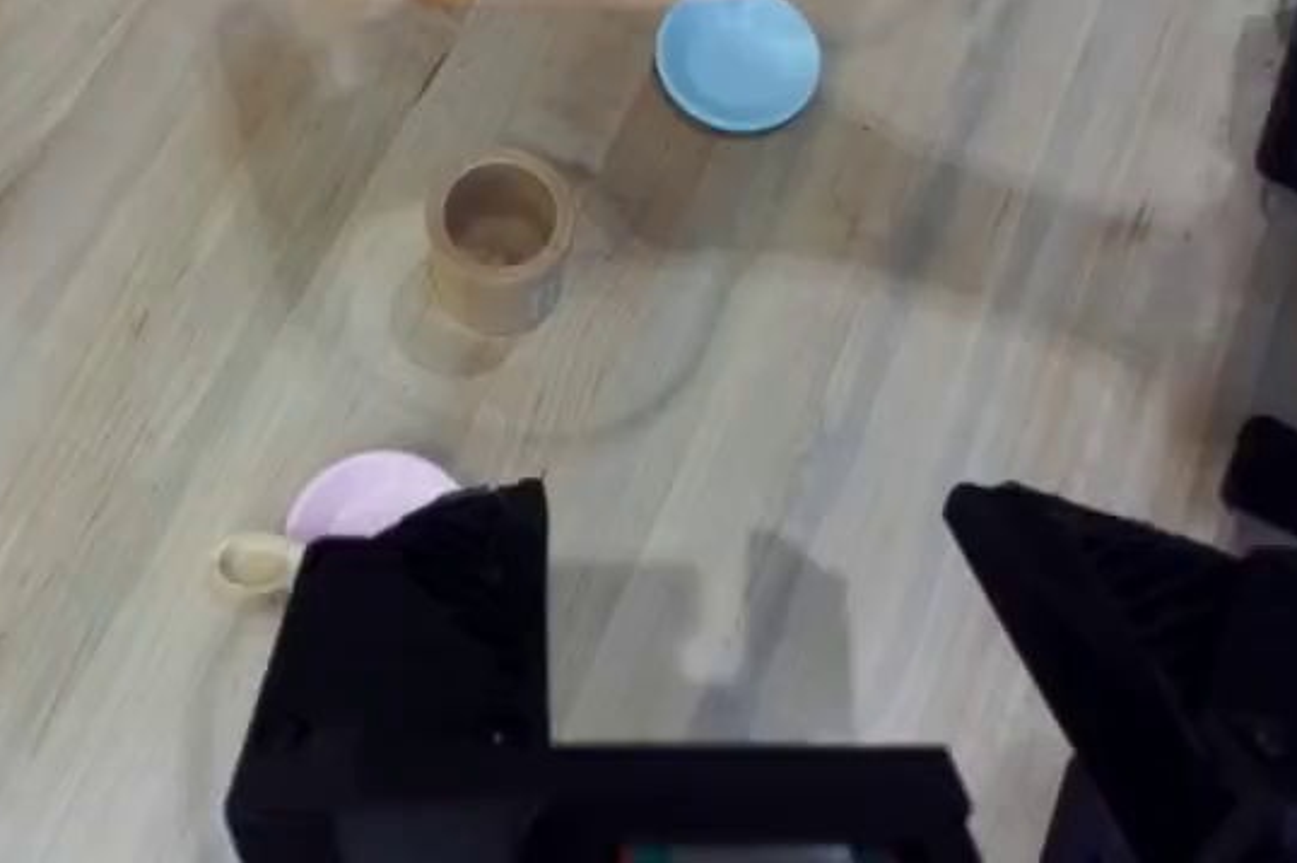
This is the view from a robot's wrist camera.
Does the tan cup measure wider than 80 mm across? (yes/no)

No.

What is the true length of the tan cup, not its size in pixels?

My estimate is 76 mm.

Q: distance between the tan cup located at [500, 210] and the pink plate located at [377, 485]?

That's roughly 126 mm.

